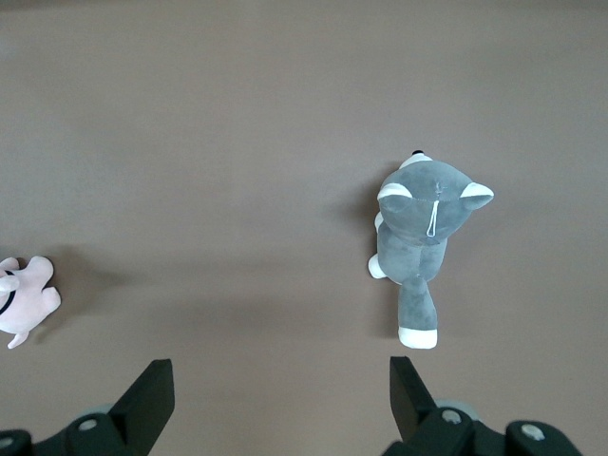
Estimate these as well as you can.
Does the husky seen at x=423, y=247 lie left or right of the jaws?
right
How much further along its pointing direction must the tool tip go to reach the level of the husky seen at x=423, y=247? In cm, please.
~34.0 centimeters
